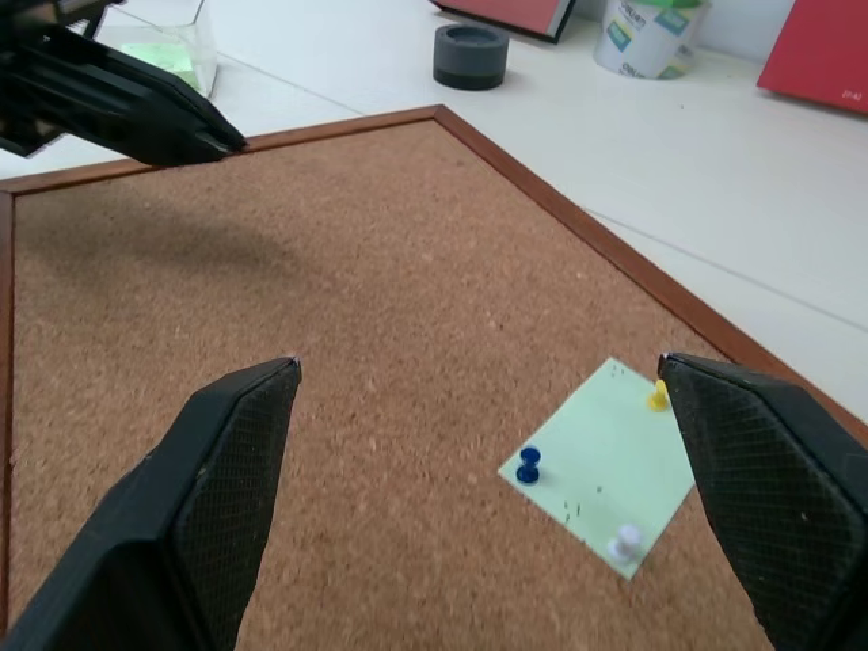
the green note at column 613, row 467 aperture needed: 0.050 m
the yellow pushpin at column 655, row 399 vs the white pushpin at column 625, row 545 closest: the white pushpin
